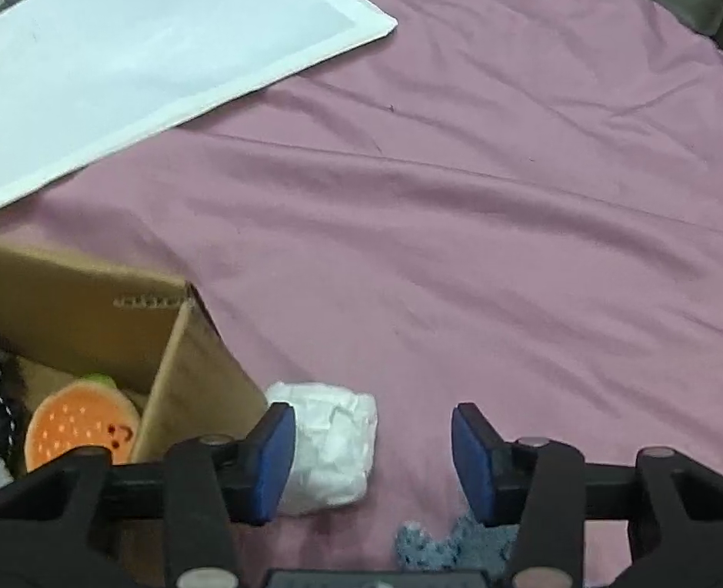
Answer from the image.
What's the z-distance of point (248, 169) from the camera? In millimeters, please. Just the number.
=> 273
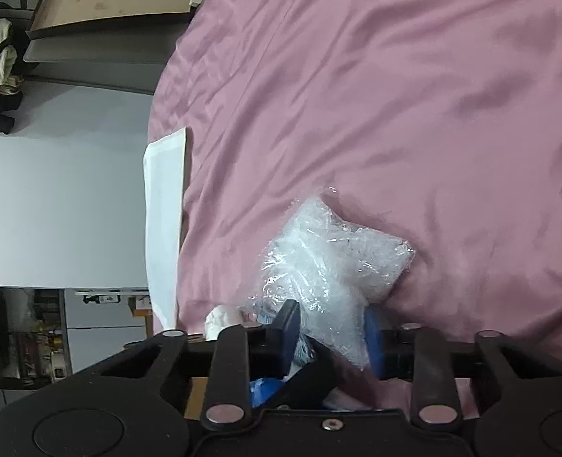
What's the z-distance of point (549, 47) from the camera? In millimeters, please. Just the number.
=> 89
